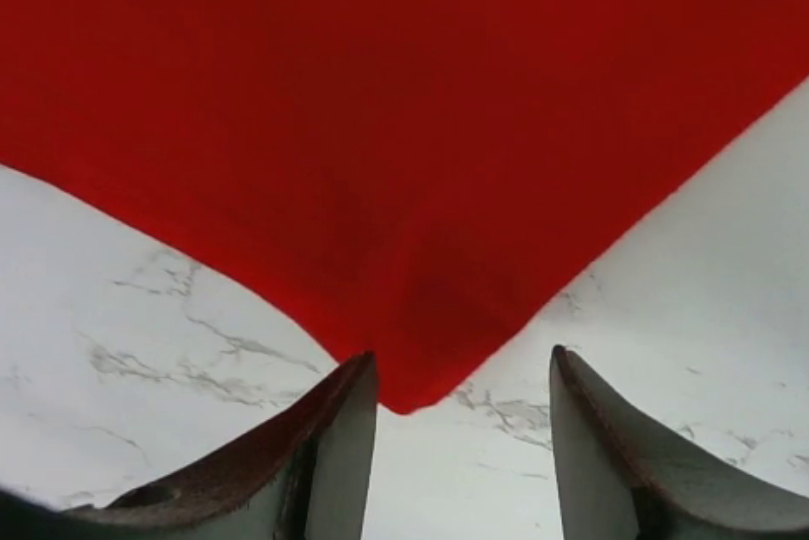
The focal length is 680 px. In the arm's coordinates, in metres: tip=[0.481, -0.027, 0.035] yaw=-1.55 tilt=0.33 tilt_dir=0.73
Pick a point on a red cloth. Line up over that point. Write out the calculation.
Red cloth: at (392, 90)
Spot straight below the gripper: (477, 314)
Error right in the picture ≈ -0.017 m
Error up in the picture ≈ 0.055 m
Picture right, in the arm's axes = (cos(yaw), sin(yaw)) = (cos(-1.55), sin(-1.55)) = (0.021, -1.000)
Picture up, in the arm's axes = (-sin(yaw), cos(yaw)) = (1.000, 0.021)
Move = error right × picture right + error up × picture up = -0.017 × (0.021, -1.000) + 0.055 × (1.000, 0.021) = (0.055, 0.018) m
New position = tip + move = (0.481, -0.027) + (0.055, 0.018) = (0.536, -0.009) m
Length of the move = √(0.055² + 0.018²) = 0.058 m
Lined up to begin with (within 0.02 m)? 0.058 ≥ 0.02, so no
